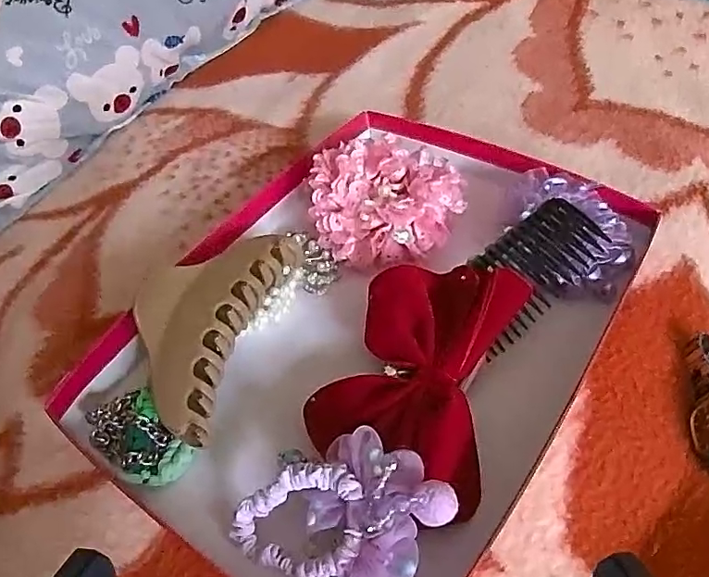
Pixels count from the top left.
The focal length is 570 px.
The range from the camera to the spot at (656, 327) is twenty-eight centimetres.
The range from the camera to the spot at (158, 83) is fifty centimetres.
The range from the camera to the spot at (545, 48) is forty-five centimetres.
